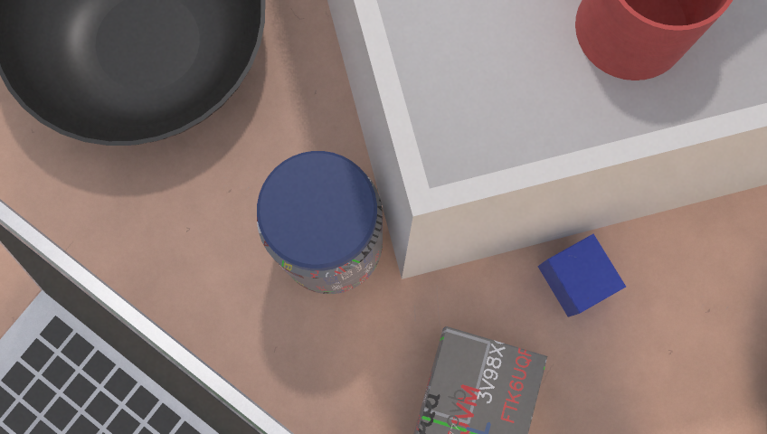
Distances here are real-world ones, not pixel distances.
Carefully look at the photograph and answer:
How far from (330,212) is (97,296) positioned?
0.134m

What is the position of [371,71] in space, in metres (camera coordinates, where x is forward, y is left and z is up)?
(0.351, 0.006, 0.066)

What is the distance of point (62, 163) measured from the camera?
22.04 inches

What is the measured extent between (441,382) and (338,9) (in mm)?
244

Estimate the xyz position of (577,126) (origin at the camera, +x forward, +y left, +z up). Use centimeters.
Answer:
(56.2, -14.0, 6.6)

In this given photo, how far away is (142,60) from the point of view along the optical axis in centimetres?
57.1

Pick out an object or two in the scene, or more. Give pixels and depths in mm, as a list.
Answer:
- block (582, 276): 509 mm

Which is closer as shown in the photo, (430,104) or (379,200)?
(379,200)

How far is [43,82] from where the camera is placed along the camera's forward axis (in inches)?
21.53

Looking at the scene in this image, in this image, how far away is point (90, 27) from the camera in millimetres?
576

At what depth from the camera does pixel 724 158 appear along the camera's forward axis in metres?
0.392

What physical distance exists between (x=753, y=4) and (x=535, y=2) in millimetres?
162

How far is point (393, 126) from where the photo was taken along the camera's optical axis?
13.19 inches

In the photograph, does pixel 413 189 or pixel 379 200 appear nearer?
pixel 413 189

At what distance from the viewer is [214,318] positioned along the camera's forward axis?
0.538 meters

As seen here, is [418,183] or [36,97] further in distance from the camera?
[36,97]

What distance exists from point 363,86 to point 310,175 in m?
0.058

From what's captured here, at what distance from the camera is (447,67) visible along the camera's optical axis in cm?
57.1
